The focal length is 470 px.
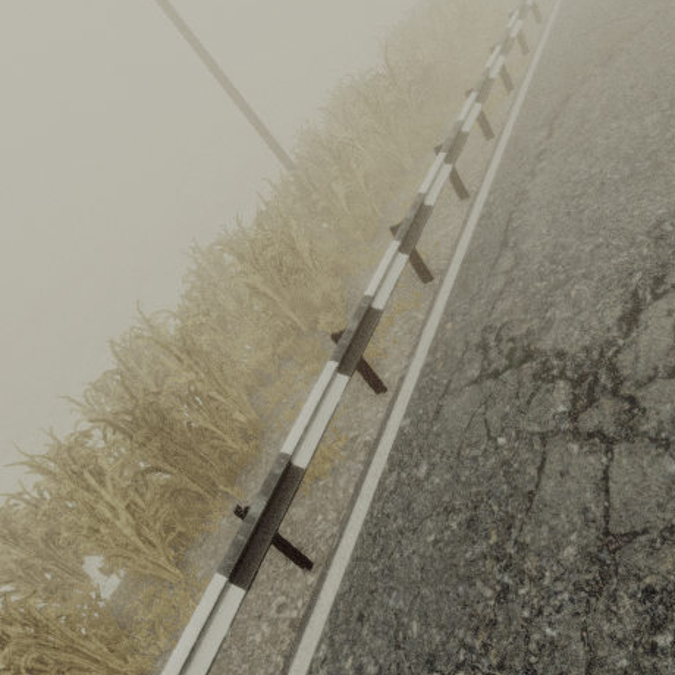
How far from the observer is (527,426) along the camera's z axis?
354cm

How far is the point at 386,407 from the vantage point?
4.91 meters

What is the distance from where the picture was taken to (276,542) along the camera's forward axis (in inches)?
143

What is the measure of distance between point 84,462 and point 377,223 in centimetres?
627

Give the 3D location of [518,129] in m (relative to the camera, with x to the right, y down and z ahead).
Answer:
(2.82, -3.26, 8.02)

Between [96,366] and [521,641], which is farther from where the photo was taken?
[96,366]

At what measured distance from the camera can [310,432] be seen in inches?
156

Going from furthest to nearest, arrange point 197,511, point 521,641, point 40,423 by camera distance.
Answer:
point 40,423 > point 197,511 > point 521,641

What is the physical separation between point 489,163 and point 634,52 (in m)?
2.27

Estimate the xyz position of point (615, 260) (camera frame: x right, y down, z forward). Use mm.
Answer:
(2347, -639, 4315)

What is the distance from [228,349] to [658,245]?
21.0 feet

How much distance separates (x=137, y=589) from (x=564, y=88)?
31.0 ft

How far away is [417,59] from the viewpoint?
39.0 feet

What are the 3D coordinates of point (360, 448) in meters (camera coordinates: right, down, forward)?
(0.21, 1.12, 4.69)

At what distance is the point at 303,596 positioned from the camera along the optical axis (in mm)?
3704

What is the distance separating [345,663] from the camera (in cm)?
295

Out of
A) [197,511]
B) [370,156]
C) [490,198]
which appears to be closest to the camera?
[197,511]

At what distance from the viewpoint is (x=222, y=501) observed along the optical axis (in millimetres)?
5417

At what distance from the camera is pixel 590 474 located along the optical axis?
2987 mm

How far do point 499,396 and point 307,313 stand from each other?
13.0ft

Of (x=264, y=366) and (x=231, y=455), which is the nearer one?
(x=231, y=455)

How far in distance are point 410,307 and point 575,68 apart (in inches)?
212

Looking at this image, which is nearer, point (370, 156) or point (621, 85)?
point (621, 85)
